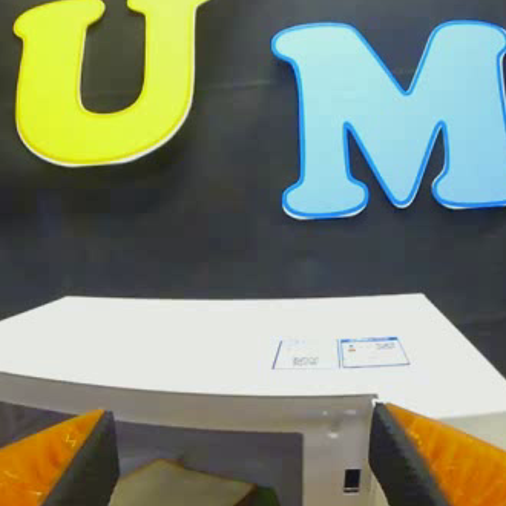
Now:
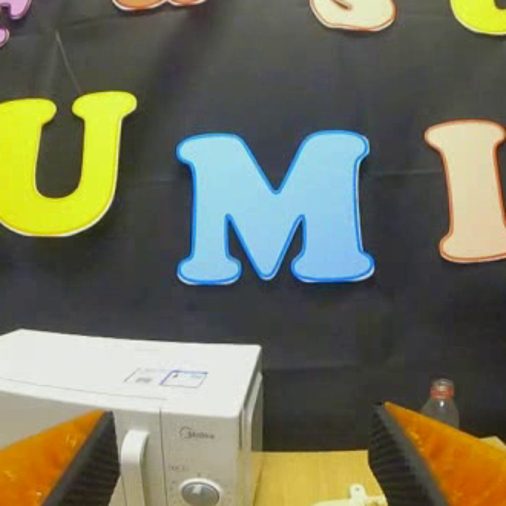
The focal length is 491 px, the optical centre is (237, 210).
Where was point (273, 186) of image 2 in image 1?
[402, 85]
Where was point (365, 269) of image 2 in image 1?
out of view
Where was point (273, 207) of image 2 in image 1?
[404, 112]
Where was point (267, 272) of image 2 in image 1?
[402, 197]
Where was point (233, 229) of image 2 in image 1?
[355, 141]
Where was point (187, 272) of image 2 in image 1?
[295, 202]
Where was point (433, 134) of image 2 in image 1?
out of view
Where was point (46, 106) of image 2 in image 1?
[92, 4]
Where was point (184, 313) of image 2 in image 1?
[292, 259]
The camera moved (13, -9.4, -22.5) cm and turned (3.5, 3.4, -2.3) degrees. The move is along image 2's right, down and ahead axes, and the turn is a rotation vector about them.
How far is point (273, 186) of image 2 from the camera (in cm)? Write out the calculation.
Same point in image 1: (402, 85)
Lens distortion: too large to triangulate
Depth ≈ 87.8 cm
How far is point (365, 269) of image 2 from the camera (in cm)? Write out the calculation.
Same point in image 1: out of view, so can't triangulate
Depth ≈ 84.1 cm
